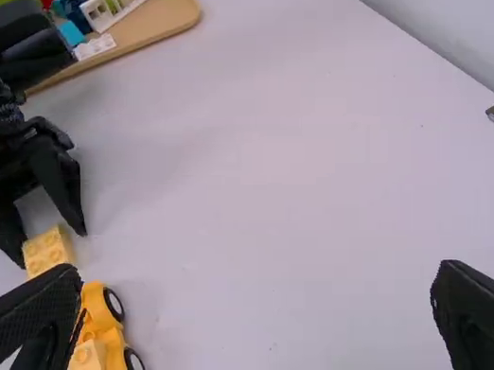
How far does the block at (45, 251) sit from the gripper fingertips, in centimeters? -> Roughly 27.3 cm.
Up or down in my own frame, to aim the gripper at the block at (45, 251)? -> Down.
